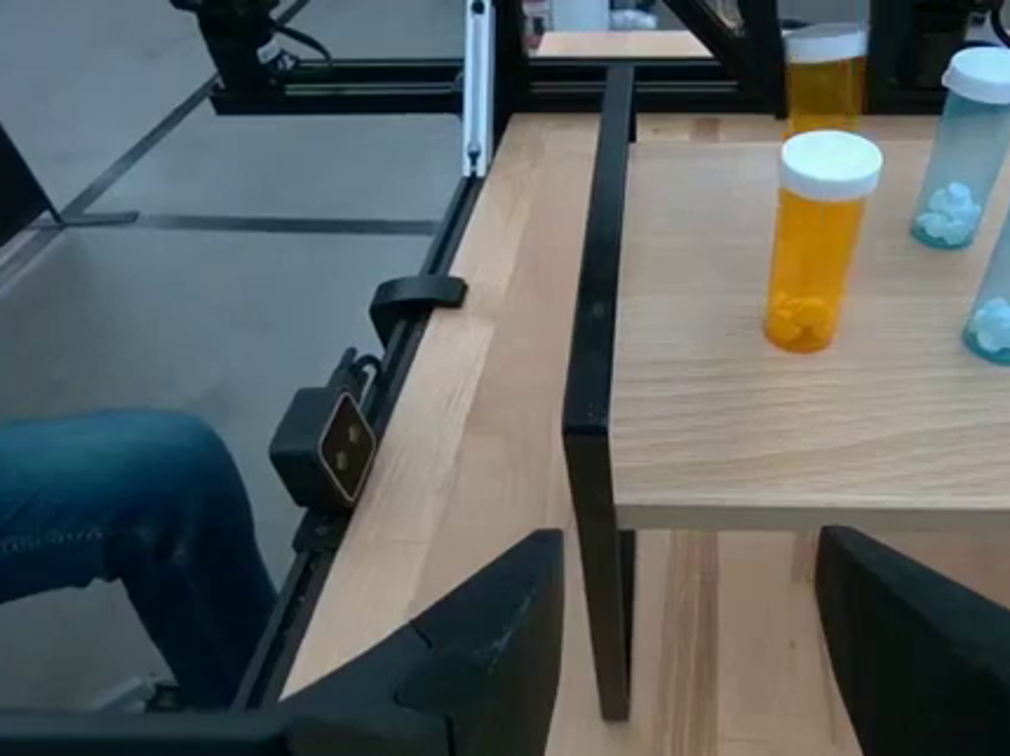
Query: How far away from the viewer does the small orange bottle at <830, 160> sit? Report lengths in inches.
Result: From where the picture was taken, the small orange bottle at <830, 160> is about 7.8 inches away.
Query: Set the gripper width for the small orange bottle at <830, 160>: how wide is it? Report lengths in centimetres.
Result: Width-wise, the small orange bottle at <830, 160> comes in at 2.2 centimetres.
